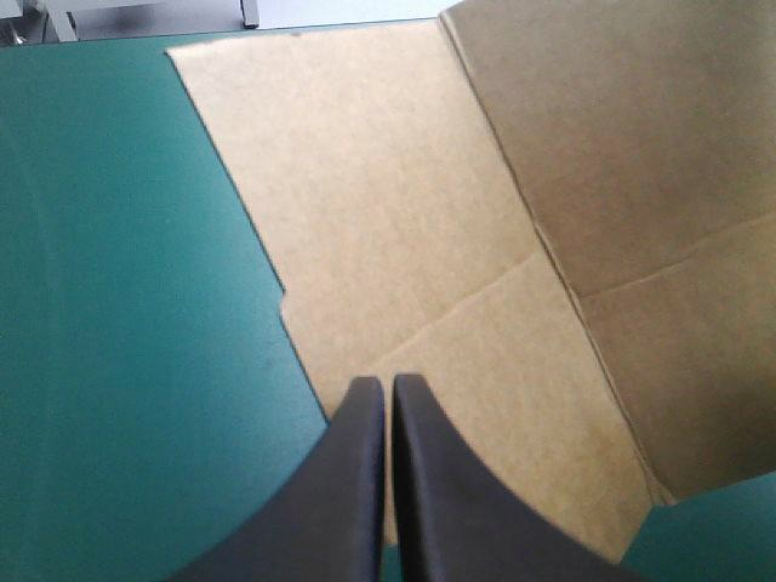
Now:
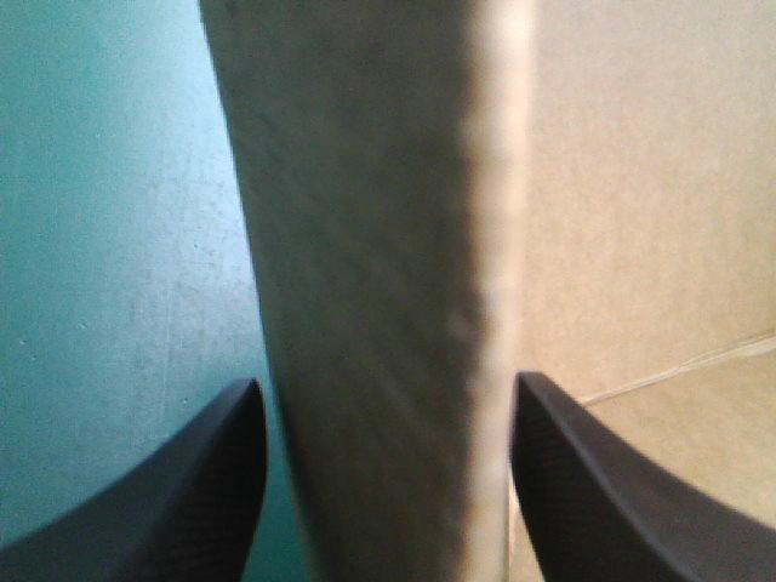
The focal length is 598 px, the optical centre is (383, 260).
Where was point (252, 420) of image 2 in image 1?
on the gripper
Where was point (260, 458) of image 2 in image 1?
on the gripper
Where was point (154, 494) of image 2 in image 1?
on the gripper
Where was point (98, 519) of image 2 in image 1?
on the gripper
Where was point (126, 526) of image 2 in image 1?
on the gripper
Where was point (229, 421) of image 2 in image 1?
on the gripper
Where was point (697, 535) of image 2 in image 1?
on the gripper
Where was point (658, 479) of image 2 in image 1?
on the gripper
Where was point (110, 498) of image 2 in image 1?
on the gripper
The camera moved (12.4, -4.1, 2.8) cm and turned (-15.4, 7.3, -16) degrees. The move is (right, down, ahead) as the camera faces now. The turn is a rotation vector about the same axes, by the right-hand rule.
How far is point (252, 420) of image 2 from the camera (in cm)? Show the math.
In image 1: it moves with the camera, so can't triangulate
Depth by eye: about 10.8 cm
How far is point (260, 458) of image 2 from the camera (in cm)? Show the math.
In image 1: it moves with the camera, so can't triangulate
Depth by eye: about 11.3 cm
